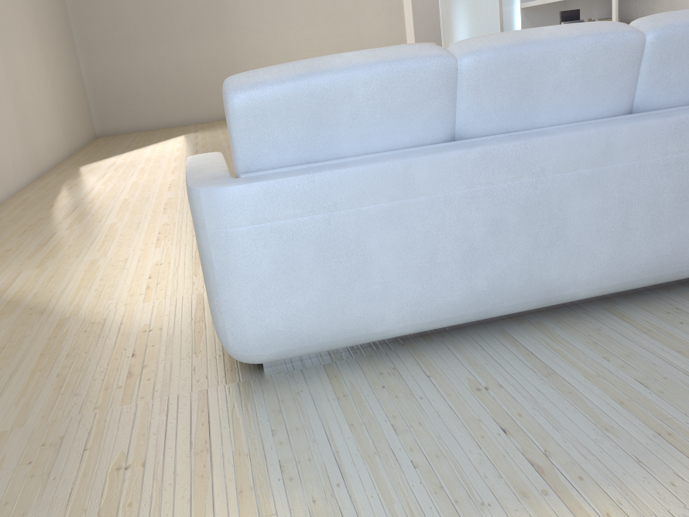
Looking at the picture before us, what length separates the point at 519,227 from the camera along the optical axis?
1956 millimetres

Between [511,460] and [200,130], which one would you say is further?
[200,130]

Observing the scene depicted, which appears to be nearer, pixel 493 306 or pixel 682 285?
pixel 493 306

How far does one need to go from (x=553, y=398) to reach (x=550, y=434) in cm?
16

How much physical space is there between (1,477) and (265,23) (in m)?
10.9

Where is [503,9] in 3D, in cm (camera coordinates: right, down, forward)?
(152, -238, 659)

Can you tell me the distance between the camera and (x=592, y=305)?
2.18 meters

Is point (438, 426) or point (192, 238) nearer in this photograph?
point (438, 426)

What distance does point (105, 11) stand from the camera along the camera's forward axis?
11013 mm

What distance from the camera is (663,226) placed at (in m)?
2.06

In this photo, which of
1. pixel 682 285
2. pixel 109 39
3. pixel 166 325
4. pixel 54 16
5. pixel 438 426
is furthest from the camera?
pixel 109 39

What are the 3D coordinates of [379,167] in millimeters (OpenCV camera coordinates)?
(94, -242, 1831)

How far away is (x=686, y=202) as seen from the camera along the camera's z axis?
2.05 m

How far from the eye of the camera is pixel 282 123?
1.84m

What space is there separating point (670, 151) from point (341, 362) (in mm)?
1139

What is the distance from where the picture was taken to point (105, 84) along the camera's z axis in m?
11.3

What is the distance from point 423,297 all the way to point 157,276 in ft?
5.15

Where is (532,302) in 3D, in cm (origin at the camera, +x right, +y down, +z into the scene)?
(56, 13, 205)

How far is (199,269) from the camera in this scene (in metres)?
3.13

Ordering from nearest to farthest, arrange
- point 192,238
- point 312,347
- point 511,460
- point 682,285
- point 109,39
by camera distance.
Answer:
point 511,460 < point 312,347 < point 682,285 < point 192,238 < point 109,39

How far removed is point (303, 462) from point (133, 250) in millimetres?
2389

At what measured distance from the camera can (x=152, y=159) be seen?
7.45 meters

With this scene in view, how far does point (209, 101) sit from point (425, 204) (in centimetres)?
1042
